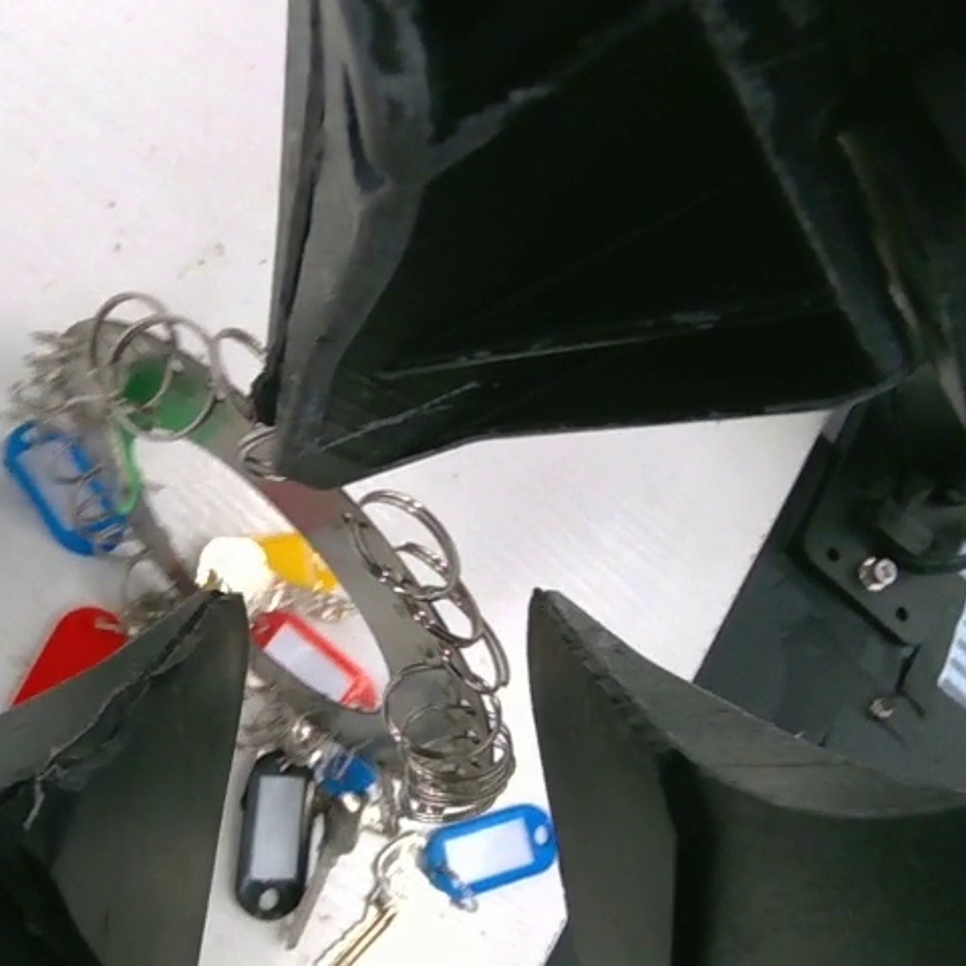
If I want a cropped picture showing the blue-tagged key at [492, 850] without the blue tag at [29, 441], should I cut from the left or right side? left
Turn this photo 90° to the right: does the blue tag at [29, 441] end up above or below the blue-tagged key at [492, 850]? above
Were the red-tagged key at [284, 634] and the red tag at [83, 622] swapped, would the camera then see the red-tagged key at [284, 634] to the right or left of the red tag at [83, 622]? left
